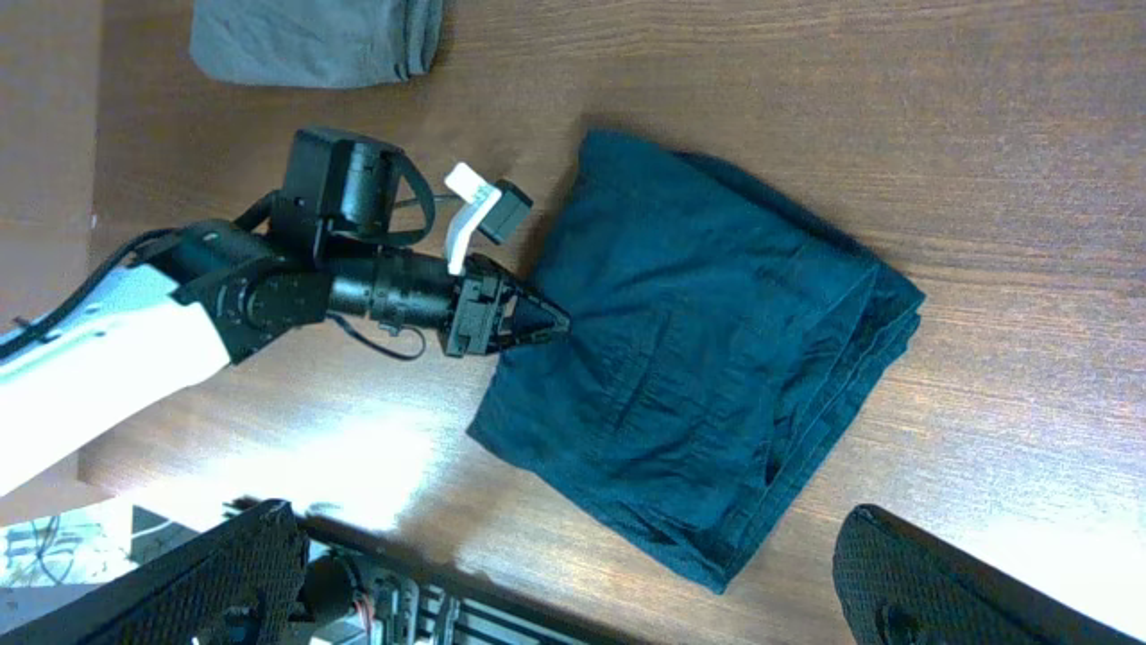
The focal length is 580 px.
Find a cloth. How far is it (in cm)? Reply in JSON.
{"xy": [674, 414], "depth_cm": 45.0}
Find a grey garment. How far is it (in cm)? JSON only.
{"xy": [299, 43], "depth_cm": 60.7}
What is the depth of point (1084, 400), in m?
0.36
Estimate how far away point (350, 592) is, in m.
0.56
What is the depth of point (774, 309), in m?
0.42
